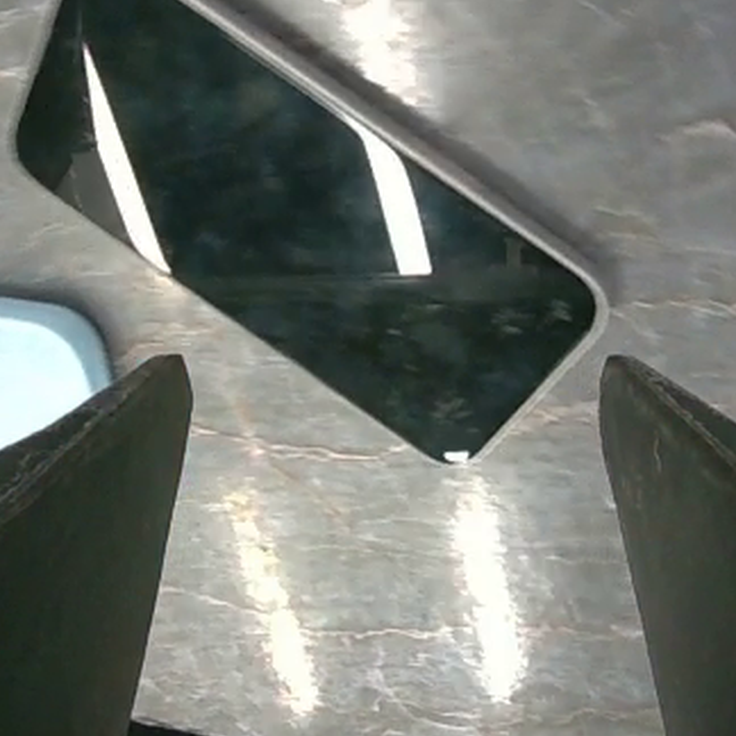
**With pixel columns counted from the left edge, is the centre column minus the phone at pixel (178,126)'s column negative or positive?
A: positive B: negative**
A

**Which way, right or left, should the robot turn its wrist to bring the phone to the middle of the picture?
A: left B: right**
A

